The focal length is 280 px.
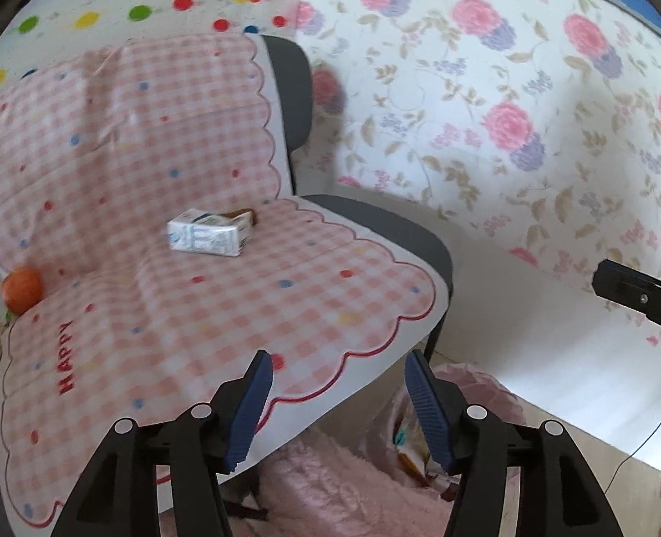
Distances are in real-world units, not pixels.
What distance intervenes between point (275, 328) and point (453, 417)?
201 millimetres

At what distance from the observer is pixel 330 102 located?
26.79 inches

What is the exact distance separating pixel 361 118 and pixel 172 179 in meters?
0.490

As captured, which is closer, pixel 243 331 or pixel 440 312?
pixel 243 331

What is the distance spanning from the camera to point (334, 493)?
21.5cm

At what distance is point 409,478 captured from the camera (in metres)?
0.284

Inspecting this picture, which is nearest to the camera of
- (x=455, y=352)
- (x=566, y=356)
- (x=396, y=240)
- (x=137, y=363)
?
(x=137, y=363)

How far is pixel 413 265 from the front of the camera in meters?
0.353

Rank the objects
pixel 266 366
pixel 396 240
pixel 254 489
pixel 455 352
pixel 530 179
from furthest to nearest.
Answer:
pixel 455 352, pixel 530 179, pixel 396 240, pixel 254 489, pixel 266 366

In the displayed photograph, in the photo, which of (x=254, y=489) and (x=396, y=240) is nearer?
(x=254, y=489)

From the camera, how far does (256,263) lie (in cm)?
33.9

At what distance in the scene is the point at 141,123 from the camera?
307 millimetres

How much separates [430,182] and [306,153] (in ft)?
1.283

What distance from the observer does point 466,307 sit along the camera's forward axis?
2.279 ft

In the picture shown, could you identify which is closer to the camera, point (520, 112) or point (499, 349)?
point (520, 112)

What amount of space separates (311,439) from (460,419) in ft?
0.853

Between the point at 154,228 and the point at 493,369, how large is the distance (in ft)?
3.033

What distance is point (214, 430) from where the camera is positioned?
0.222 ft

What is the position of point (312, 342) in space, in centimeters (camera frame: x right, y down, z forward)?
(-1.7, 6.6, 24.3)

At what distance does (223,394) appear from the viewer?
8.3 centimetres

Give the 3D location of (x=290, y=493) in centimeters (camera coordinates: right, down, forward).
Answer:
(-4.4, 23.7, 22.5)

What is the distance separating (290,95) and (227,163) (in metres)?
0.180

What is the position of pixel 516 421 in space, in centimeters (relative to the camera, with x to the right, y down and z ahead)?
(32.8, 26.3, 35.9)
